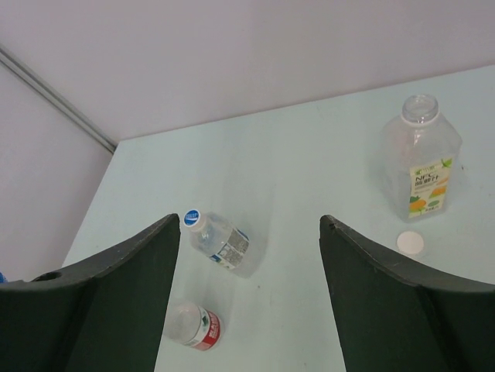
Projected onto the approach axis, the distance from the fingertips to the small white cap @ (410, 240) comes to 15 cm.
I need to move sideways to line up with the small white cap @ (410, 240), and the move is 25 cm to the right.
